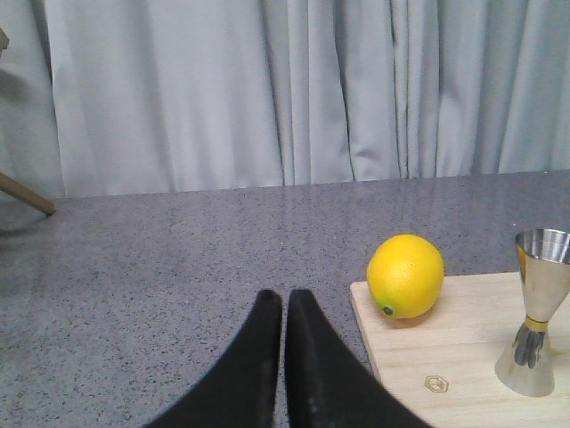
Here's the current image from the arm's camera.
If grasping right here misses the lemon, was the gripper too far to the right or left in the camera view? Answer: left
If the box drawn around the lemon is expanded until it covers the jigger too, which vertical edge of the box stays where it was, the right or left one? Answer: left
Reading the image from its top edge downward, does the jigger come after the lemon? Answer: yes
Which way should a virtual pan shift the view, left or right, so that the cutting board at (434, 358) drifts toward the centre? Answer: right
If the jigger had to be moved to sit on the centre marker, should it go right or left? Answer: left
